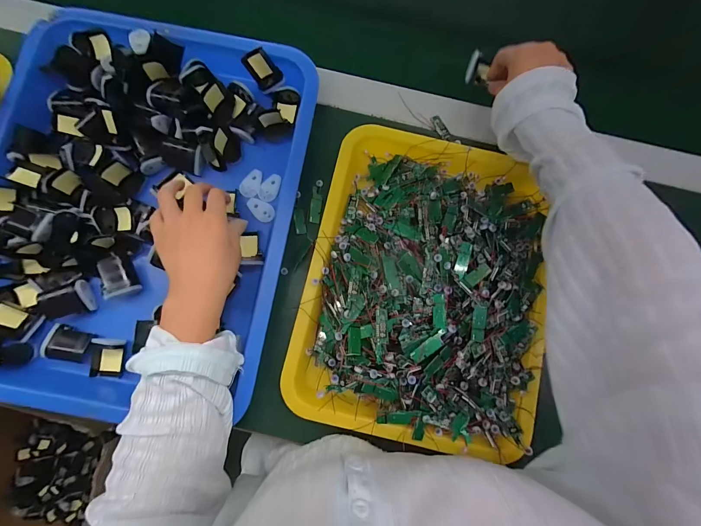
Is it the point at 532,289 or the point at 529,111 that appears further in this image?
the point at 532,289

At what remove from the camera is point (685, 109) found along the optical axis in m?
1.004

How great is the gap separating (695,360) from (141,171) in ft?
1.654

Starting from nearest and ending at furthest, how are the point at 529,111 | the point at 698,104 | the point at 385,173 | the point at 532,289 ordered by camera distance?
the point at 529,111 → the point at 532,289 → the point at 385,173 → the point at 698,104

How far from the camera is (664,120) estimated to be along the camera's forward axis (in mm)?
1073

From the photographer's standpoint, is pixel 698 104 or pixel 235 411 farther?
pixel 698 104

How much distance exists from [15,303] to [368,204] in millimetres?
411

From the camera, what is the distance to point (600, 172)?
0.262 metres

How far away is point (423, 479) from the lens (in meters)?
0.229

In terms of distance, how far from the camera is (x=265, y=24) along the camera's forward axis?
28.66 inches

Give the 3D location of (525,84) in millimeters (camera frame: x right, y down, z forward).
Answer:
(171, -175, 316)

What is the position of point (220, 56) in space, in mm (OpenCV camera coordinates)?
(-162, -257, 402)

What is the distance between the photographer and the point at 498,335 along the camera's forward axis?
1.071ft

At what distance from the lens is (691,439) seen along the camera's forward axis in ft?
0.541

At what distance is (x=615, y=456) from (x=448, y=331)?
0.480 ft

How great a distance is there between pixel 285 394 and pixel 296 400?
0.041 feet

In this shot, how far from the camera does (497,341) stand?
0.326 m

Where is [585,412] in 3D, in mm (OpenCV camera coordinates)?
(171, 109, 235)

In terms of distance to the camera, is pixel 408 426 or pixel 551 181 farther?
pixel 408 426

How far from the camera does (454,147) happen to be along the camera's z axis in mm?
372

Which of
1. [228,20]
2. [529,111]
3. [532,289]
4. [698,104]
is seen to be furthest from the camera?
[698,104]

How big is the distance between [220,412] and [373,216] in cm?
24.9

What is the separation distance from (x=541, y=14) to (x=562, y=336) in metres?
1.770
